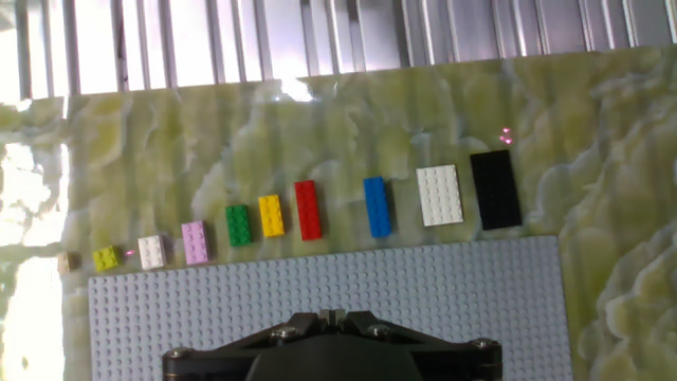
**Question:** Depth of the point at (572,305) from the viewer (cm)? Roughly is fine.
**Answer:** Looks like 40 centimetres.

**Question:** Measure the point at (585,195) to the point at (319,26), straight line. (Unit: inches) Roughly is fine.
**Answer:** I'd say 11 inches.

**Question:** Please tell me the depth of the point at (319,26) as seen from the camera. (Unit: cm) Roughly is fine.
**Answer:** Roughly 41 centimetres.

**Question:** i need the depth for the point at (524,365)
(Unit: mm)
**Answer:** The camera is 389 millimetres from the point at (524,365).

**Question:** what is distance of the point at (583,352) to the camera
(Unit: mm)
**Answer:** Estimated at 392 millimetres.

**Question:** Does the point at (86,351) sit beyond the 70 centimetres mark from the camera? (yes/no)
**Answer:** No.

